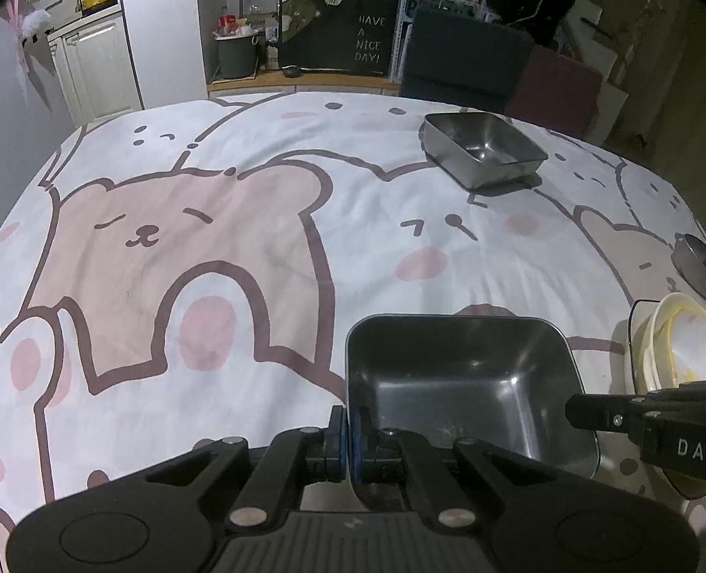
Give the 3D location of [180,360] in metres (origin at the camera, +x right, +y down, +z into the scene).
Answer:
(-0.120, 0.048, 0.221)

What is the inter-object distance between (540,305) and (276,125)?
36.7 centimetres

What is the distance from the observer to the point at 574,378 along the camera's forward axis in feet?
0.556

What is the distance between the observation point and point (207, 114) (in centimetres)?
43.5

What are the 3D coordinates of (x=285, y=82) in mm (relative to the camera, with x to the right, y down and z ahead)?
(-379, -1179, 1759)

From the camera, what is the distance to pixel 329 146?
389 millimetres

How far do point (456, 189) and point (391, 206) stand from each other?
0.285 ft

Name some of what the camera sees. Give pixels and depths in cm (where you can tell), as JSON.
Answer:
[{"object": "small round steel dish", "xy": [699, 266]}, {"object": "table cloth", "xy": [212, 252], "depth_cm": 28.0}, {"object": "square steel tray", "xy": [467, 385], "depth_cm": 21.3}]

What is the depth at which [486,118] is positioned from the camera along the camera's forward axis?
0.407m

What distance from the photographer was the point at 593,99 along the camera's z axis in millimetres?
1580

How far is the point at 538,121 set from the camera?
5.672 feet

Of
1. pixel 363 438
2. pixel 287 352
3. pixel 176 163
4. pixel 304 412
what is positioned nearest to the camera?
pixel 363 438

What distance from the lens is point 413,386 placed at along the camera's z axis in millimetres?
211

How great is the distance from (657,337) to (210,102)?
2.014 feet

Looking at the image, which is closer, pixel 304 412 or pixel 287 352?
pixel 304 412

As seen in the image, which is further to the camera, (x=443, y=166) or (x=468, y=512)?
(x=443, y=166)

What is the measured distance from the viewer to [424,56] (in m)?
0.939

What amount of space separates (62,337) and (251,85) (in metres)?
1.980
